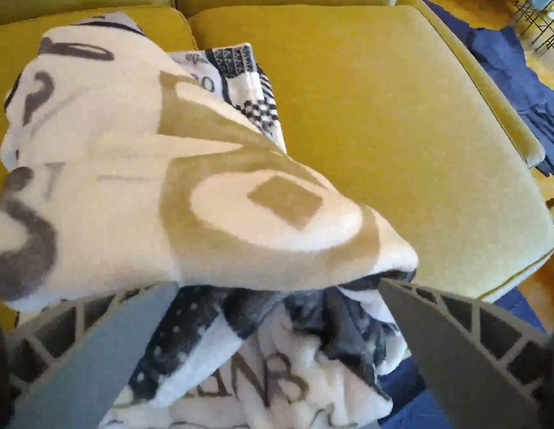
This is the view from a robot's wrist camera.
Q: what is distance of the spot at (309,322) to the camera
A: 21.8 centimetres.
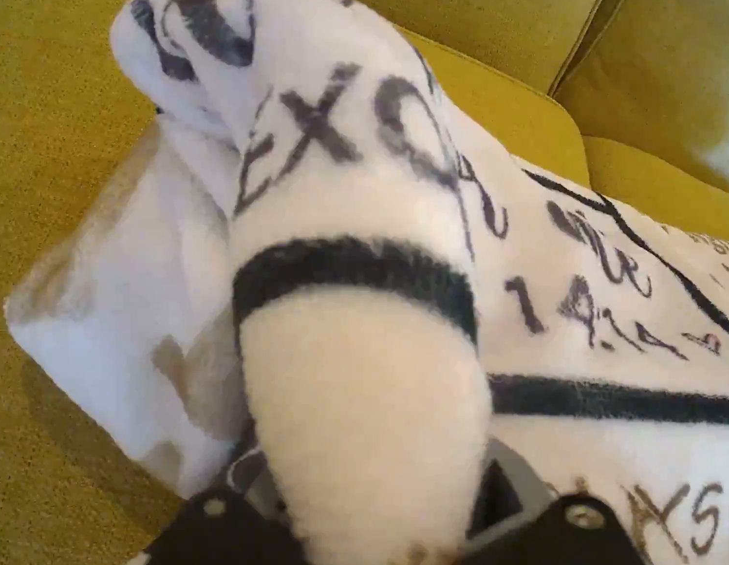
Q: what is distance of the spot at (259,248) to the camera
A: 9.4 centimetres.
